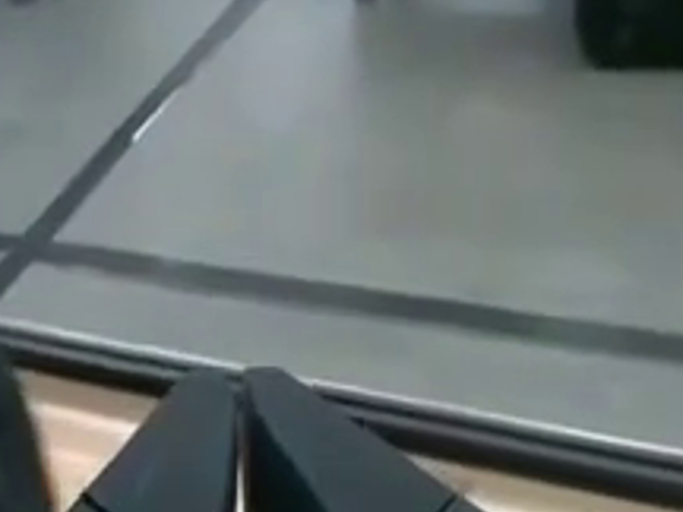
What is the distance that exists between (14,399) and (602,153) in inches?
91.41

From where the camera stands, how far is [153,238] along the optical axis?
2205mm

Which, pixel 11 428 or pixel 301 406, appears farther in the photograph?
pixel 11 428

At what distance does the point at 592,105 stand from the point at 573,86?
0.316 ft

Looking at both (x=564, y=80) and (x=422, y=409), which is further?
(x=564, y=80)

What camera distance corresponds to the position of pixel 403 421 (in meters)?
0.568

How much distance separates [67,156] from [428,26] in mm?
1110

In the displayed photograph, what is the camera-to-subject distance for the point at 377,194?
2.328 metres

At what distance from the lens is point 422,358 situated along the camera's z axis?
6.231 feet

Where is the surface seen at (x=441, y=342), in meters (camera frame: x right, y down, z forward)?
(0.171, 0.158, 1.930)

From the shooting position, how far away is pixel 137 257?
214.2cm

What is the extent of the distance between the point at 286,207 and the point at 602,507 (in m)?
1.778

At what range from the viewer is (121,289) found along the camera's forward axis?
81.25 inches

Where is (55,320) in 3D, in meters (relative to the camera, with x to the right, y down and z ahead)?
(-0.569, 0.129, 1.977)

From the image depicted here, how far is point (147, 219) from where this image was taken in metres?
2.260

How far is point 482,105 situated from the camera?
2.619m

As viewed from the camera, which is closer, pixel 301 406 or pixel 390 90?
pixel 301 406

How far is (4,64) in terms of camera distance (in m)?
2.892

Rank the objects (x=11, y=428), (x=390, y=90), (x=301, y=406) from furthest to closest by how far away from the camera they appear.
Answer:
1. (x=390, y=90)
2. (x=11, y=428)
3. (x=301, y=406)

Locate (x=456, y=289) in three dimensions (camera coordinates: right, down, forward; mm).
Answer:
(213, 64, 2064)

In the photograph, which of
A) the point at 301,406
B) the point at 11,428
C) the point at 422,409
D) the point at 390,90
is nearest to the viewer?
the point at 301,406

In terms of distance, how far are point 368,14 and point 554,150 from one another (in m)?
0.851

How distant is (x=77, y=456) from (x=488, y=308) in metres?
1.493
